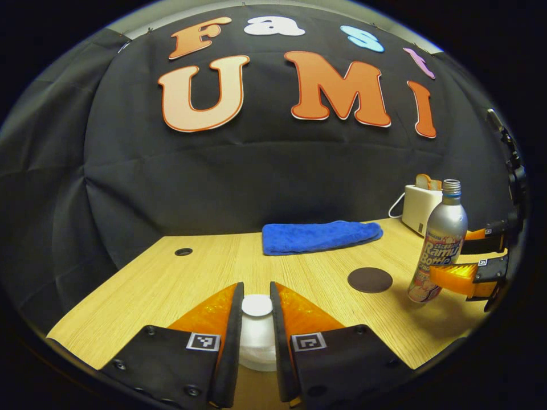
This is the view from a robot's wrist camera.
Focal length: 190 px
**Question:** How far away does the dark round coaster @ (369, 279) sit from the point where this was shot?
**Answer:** Approx. 11.5 inches

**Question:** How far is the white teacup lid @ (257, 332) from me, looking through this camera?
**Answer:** Approx. 3.4 inches

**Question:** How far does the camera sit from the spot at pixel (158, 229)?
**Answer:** Approx. 22.4 inches

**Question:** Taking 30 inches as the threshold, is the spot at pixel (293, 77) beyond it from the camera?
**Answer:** Nope

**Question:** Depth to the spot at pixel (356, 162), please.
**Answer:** Approx. 21.3 inches

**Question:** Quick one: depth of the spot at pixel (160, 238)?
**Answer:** Approx. 22.8 inches

